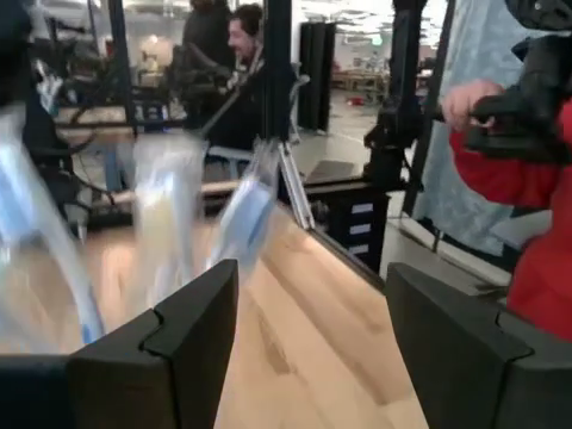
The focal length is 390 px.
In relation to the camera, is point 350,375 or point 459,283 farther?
point 459,283

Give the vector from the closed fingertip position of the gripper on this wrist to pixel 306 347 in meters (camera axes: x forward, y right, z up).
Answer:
(0.231, 0.010, -0.098)

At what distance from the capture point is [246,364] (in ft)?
1.05

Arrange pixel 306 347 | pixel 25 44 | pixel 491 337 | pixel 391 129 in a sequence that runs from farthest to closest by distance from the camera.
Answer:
pixel 391 129 → pixel 306 347 → pixel 25 44 → pixel 491 337

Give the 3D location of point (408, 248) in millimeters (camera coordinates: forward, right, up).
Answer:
(2594, 817, -228)

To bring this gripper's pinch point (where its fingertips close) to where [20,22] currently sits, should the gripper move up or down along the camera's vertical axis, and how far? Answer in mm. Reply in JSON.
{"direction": "up", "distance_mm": 149}

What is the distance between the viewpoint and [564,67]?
34.1 centimetres

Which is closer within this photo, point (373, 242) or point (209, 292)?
point (209, 292)

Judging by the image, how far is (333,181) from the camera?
77.5 cm

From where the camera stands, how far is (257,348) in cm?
33.8

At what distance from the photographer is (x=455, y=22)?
231.9 cm

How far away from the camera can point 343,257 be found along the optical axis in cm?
50.2

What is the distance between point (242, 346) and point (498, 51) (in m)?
2.29

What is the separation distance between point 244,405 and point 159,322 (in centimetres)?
24.0

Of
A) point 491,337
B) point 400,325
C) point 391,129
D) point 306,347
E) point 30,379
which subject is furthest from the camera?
point 391,129

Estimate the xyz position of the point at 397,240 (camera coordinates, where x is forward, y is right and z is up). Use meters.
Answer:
(2.728, 0.783, -0.181)

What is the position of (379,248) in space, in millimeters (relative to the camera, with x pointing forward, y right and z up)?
(794, 191, -70)

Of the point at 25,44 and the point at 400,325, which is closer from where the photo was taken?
the point at 400,325

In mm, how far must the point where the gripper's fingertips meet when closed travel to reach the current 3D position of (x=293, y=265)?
377

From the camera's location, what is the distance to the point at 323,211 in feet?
2.40

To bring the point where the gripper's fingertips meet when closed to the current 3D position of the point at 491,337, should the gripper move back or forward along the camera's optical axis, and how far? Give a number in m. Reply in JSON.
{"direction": "back", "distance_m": 0.045}

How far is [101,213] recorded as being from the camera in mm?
578

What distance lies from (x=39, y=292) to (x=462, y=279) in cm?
222.5

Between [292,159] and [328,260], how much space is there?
0.22 meters

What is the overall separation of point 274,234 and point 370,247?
0.917 feet

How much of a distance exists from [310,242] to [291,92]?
0.818 ft

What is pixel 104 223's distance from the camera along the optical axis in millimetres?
581
